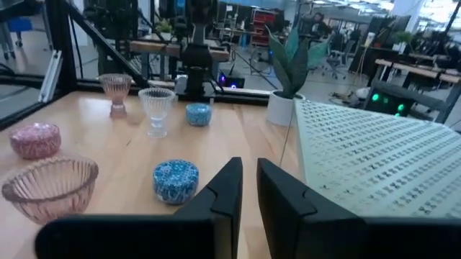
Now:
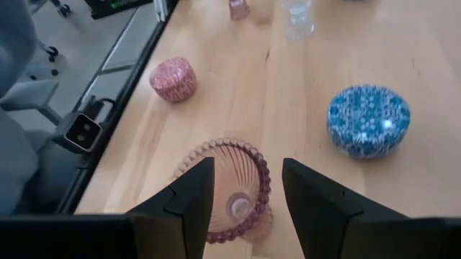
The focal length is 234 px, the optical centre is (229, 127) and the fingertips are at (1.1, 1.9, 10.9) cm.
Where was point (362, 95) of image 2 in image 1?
[177, 164]
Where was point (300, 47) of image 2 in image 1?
[154, 142]
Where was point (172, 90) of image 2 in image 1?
[32, 144]
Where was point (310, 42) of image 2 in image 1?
[161, 141]
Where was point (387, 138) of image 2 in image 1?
[183, 184]
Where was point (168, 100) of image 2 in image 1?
[21, 154]
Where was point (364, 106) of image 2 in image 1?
[176, 169]
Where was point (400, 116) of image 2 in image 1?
[192, 175]
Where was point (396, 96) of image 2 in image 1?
[194, 166]
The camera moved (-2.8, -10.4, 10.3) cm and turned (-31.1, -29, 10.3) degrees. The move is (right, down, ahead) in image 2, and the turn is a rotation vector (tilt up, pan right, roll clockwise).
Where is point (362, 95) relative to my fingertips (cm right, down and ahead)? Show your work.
In image 1: (177, 164)
Lens distortion: small
Corrected for the turn = (177, 164) rotated by (31.1, 29, -10.3) degrees = (297, 27)
Parallax in y = 27 - 95 = -68 px
Pixels from centre = 27 - 127 = -100 px
Depth = (focal length × move down - pixels from centre × move ahead) / parallax = (234 × (-10.4) - (-100) × 10.3) / (-68) = (-2433.6 - (-1030)) / (-68) = -1403.6 / (-68) = 20.6 cm
Right of the camera = (x - centre x) × depth / focal length = (362 - 229) × 20.6 / 234 = 11.7 cm
Down from the camera = (y - centre y) × depth / focal length = (95 - 127) × 20.6 / 234 = -2.8 cm
Offset = (right, down, depth) - fingertips = (11.7, -2.8, 20.6) - (1.1, 1.9, 10.9) = (10.6, -4.7, 9.7) cm
Between the fingers? no
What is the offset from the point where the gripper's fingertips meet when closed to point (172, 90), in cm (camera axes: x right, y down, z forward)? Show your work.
In image 1: (32, 144)
Lens distortion: small
Corrected for the turn = (32, 144) rotated by (31.1, 29, -10.3) degrees = (172, 40)
Parallax in y = 40 - 90 = -50 px
Pixels from centre = 40 - 127 = -87 px
Depth = (focal length × move down - pixels from centre × move ahead) / parallax = (234 × (-10.4) - (-87) × 10.3) / (-50) = (-2433.6 - (-896.1)) / (-50) = -1537.5 / (-50) = 30.8 cm
Right of the camera = (x - centre x) × depth / focal length = (172 - 229) × 30.8 / 234 = -7.5 cm
Down from the camera = (y - centre y) × depth / focal length = (90 - 127) × 30.8 / 234 = -4.9 cm
Offset = (right, down, depth) - fingertips = (-7.5, -4.9, 30.8) - (1.1, 1.9, 10.9) = (-8.6, -6.8, 19.9) cm
Between the fingers? no
